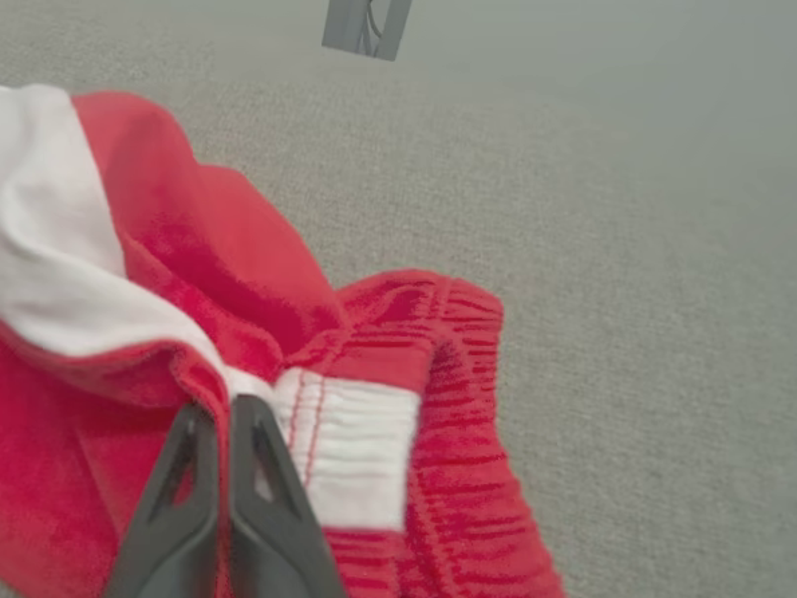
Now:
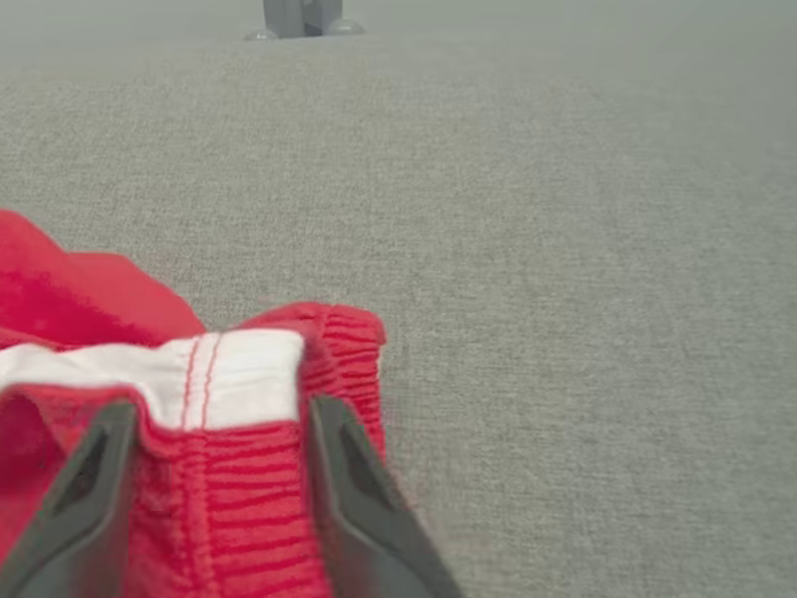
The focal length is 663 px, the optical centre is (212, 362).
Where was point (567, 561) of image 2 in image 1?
[631, 578]
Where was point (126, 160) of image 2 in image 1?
[215, 114]
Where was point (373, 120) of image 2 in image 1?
[457, 143]
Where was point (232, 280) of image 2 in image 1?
[319, 249]
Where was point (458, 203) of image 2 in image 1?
[539, 235]
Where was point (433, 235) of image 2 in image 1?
[515, 257]
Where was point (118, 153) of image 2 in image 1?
[207, 106]
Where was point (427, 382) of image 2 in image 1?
[507, 387]
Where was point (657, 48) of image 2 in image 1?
[712, 154]
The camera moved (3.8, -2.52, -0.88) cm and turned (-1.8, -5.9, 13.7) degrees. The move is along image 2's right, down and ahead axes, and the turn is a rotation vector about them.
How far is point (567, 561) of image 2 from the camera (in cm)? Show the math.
In image 1: (631, 578)
Lens distortion: small
With the camera's turn undone = (631, 578) rotated by (1.8, 5.9, -13.7) degrees = (770, 451)
Disparity in x = 770 - 567 = 203 px
Pixels from centre = 770 - 212 = 558 px
Depth = (focal length × move right - pixels from centre × move ahead) / disparity = (663 × 3.8 - 558 × (-0.88)) / 203 = (2519.4 - (-491.04)) / 203 = 3010.44 / 203 = 14.8 cm
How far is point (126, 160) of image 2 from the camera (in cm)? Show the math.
In image 1: (215, 114)
Lens distortion: small
With the camera's turn undone = (215, 114) rotated by (1.8, 5.9, -13.7) degrees = (221, 88)
Disparity in x = 221 - 126 = 95 px
Pixels from centre = 221 - 212 = 9 px
Depth = (focal length × move right - pixels from centre × move ahead) / disparity = (663 × 3.8 - 9 × (-0.88)) / 95 = (2519.4 - (-7.92)) / 95 = 2527.32 / 95 = 26.6 cm
